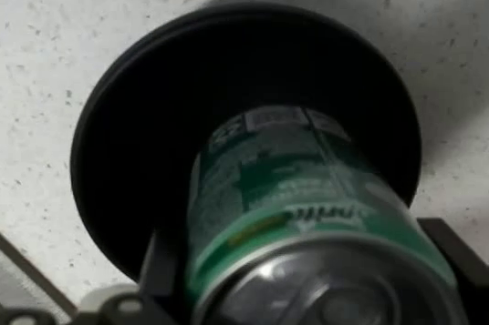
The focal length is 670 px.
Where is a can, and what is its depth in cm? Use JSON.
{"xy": [320, 282], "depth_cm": 12.5}
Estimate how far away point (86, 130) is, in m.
0.22
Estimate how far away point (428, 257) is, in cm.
12.9
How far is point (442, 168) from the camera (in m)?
0.30
